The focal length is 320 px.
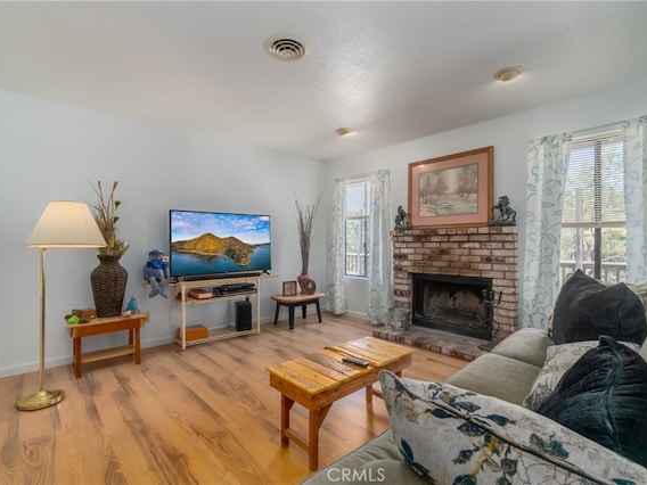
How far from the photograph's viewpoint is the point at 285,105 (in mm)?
3055

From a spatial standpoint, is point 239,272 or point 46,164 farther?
point 239,272

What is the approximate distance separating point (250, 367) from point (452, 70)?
304cm

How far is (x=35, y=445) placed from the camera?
1.86 m

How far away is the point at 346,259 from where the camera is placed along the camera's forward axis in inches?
203

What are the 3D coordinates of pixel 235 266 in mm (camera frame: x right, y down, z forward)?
(-1110, 308, 4023)

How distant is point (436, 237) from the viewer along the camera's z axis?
12.6 ft

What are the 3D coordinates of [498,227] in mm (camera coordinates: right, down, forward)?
(1835, -162, 3360)

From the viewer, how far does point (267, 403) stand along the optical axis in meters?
2.33

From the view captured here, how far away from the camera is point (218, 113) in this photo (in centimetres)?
324

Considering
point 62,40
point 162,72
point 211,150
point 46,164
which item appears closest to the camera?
point 62,40

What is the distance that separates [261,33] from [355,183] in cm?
316

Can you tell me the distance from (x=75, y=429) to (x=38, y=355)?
56.0 inches

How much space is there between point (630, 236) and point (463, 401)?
303 cm

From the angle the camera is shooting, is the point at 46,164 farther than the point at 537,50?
Yes

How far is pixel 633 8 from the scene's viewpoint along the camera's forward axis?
71.4 inches

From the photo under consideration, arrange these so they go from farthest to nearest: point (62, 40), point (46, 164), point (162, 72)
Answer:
point (46, 164)
point (162, 72)
point (62, 40)

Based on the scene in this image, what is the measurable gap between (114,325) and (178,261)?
0.89 m

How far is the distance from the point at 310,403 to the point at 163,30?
7.69 ft

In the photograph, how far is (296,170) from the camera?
4984 mm

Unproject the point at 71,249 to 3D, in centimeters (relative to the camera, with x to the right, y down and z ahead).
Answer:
(-244, 7, 309)

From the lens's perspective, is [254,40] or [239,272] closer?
[254,40]

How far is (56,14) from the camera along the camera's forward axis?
184 cm
